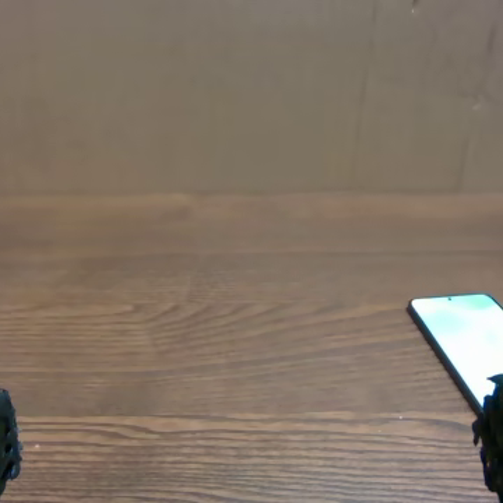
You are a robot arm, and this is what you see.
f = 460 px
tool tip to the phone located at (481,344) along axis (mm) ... 206
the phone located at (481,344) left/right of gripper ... right
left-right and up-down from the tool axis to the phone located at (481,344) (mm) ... right 186 / down 141
